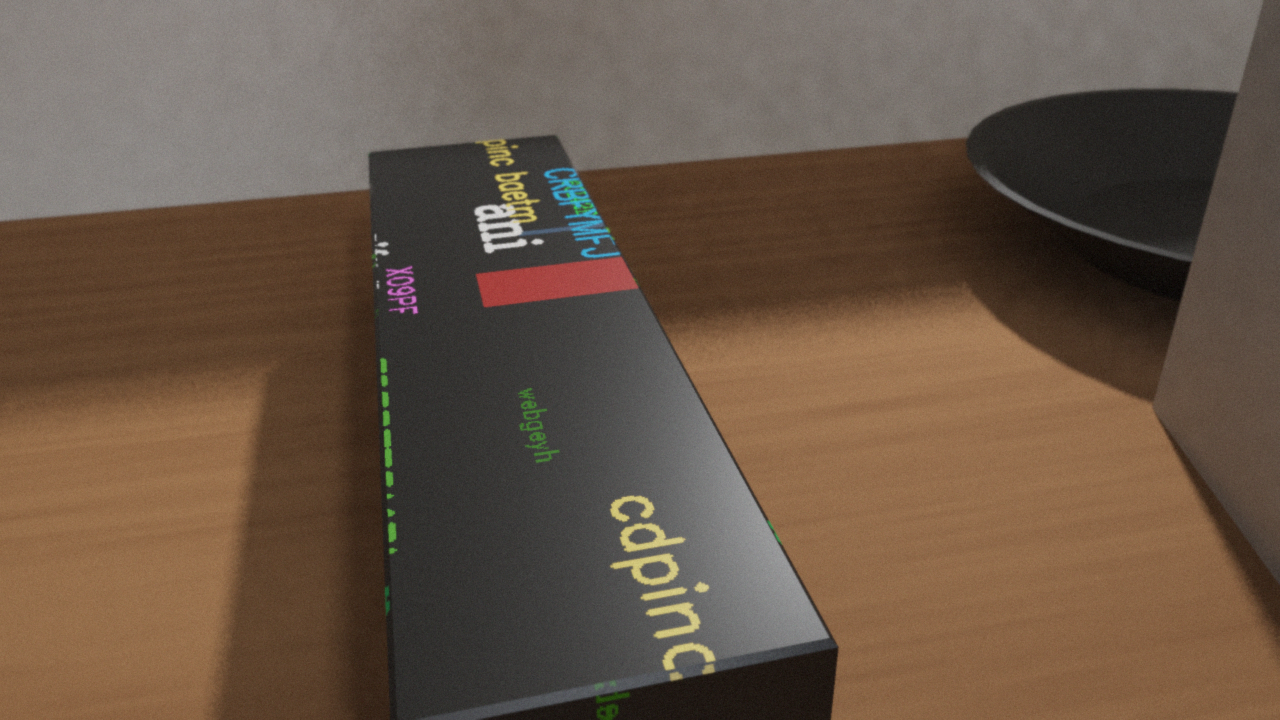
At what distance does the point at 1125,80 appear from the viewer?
1.448 ft

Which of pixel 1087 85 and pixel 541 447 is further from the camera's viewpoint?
pixel 1087 85

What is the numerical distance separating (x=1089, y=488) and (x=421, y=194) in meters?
0.150

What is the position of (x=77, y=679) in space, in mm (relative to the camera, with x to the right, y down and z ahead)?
(-87, 49, 159)

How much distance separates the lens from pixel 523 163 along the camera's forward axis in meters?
0.244

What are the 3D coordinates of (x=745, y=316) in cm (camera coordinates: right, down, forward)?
(2.6, -1.1, 25.8)

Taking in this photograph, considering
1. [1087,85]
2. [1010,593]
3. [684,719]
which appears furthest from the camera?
[1087,85]

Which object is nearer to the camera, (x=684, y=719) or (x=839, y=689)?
(x=684, y=719)

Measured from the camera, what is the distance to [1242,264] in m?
0.184

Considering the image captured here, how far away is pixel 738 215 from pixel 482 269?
138 millimetres

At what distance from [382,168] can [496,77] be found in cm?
15.8

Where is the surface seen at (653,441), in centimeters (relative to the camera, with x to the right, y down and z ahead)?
(0.2, 1.1, 14.4)

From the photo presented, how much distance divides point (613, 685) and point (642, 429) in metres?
0.047

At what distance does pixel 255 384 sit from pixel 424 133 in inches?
7.24

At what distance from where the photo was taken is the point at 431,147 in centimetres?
25.6

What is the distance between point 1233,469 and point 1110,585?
36 mm

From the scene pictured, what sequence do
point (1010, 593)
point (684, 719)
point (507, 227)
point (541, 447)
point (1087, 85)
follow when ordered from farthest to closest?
point (1087, 85), point (507, 227), point (1010, 593), point (541, 447), point (684, 719)

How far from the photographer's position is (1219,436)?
7.53 inches

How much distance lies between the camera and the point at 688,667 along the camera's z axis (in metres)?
0.108

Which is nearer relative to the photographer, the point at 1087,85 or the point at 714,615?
the point at 714,615

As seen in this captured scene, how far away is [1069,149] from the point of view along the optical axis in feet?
1.063

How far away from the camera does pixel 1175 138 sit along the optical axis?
331 millimetres

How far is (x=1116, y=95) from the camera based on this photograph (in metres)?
0.338
